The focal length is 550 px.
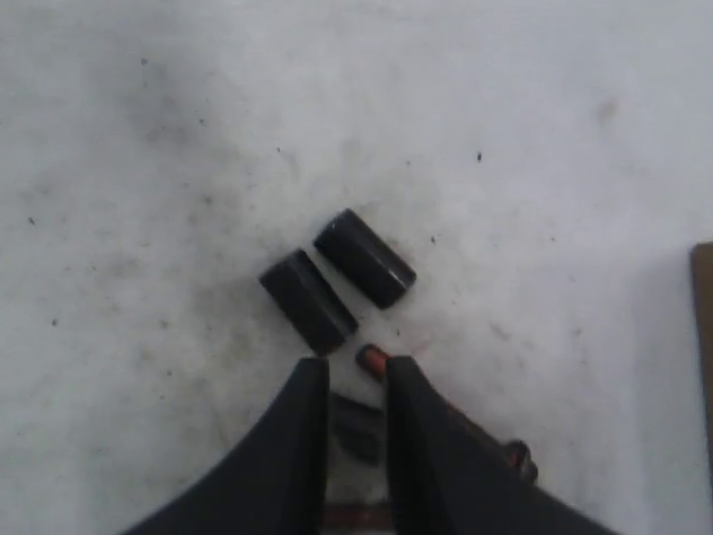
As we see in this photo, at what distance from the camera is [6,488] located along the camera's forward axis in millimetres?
179

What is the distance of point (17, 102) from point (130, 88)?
3.5 centimetres

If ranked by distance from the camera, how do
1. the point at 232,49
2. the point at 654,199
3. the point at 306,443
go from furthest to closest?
the point at 654,199 > the point at 232,49 > the point at 306,443

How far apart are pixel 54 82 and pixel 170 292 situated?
7.7cm

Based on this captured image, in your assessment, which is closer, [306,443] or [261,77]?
[306,443]

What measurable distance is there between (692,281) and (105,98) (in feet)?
0.727

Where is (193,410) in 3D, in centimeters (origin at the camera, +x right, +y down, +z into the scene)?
(-5.4, 4.7, 18.8)

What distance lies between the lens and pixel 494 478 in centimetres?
7.5

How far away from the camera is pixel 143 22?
18.0 centimetres

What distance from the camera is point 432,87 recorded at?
195mm

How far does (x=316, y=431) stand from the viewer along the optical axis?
0.297 feet

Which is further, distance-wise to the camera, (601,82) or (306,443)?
(601,82)

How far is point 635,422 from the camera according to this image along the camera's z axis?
214mm

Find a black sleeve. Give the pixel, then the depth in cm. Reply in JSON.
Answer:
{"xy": [358, 431], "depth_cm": 18.1}

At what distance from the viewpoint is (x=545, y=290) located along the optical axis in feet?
0.671

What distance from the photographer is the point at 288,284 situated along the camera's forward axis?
0.577 ft

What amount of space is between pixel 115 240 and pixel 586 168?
168 millimetres

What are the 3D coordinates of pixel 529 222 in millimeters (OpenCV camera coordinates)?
(64, -16, 202)
